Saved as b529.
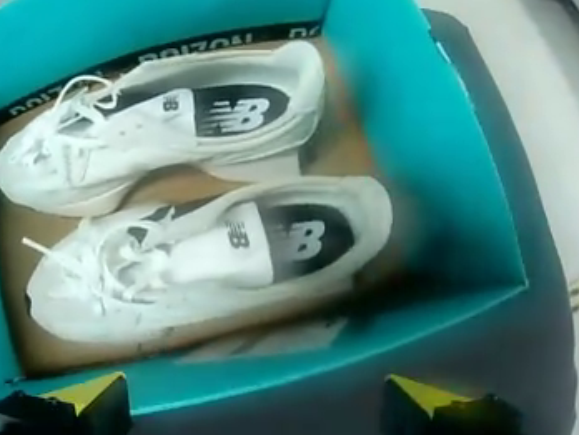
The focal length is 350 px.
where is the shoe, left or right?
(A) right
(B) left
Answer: B
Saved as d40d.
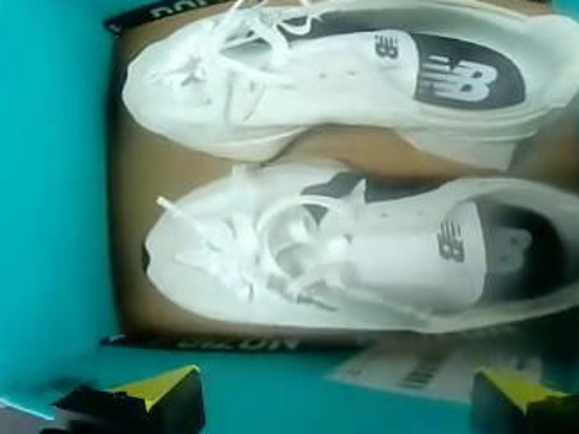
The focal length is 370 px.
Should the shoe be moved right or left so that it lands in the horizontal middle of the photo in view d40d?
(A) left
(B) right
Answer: A
